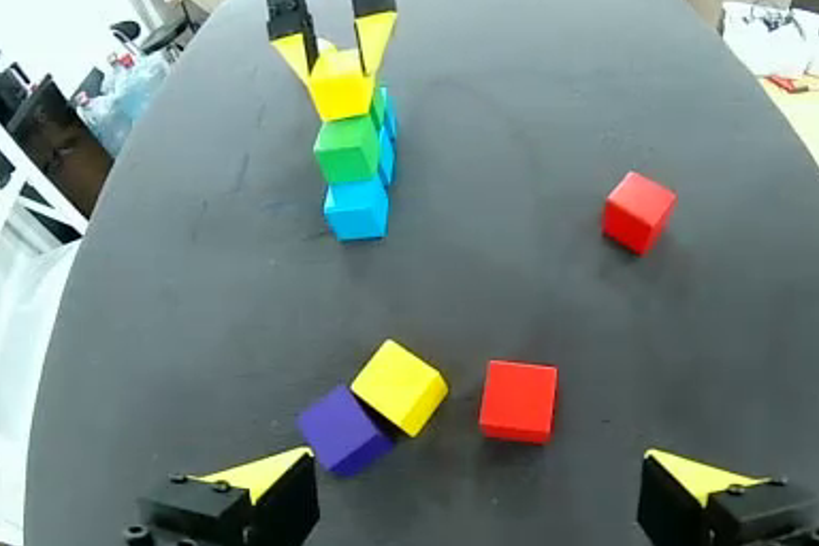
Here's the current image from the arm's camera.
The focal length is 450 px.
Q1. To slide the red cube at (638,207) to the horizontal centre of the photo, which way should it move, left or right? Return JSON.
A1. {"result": "left"}

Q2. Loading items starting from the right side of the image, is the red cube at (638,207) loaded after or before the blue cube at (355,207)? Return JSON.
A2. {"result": "before"}

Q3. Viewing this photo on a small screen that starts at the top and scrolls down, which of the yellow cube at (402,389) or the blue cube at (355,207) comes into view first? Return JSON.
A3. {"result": "the blue cube"}

